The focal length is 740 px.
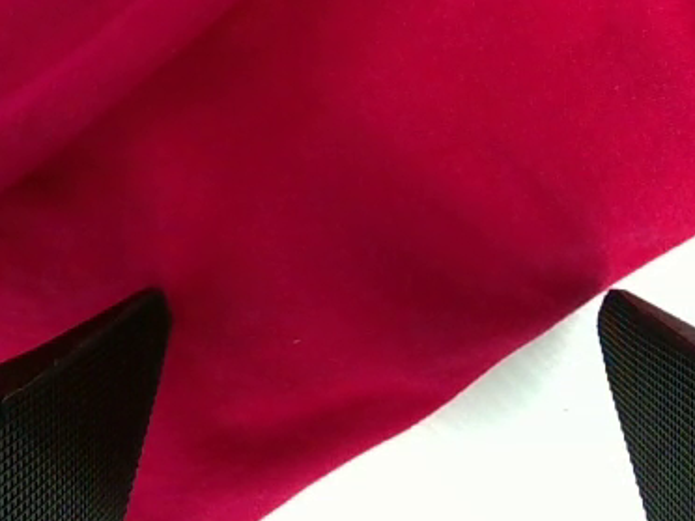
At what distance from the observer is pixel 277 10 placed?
126mm

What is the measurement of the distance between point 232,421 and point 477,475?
0.195 ft

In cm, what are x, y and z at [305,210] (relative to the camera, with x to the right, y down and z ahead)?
(-0.8, -1.0, 14.2)

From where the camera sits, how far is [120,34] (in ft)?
0.408

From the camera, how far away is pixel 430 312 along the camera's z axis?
152 mm

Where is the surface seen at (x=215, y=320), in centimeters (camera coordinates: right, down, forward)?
(-2.6, 1.2, 15.2)

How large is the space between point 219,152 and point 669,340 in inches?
3.36

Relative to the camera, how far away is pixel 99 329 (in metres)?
0.126

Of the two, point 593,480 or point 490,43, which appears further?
point 593,480

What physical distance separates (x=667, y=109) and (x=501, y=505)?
0.102 meters

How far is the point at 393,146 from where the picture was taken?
5.37 inches

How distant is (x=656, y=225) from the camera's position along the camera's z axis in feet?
0.470

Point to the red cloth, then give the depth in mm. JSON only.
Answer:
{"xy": [359, 86], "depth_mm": 132}

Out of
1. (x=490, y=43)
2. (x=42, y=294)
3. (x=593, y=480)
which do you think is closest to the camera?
(x=490, y=43)

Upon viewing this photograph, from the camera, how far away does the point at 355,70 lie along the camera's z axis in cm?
13.0

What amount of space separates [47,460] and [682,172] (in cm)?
12.0

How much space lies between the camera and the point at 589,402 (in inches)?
6.60

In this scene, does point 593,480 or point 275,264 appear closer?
point 275,264
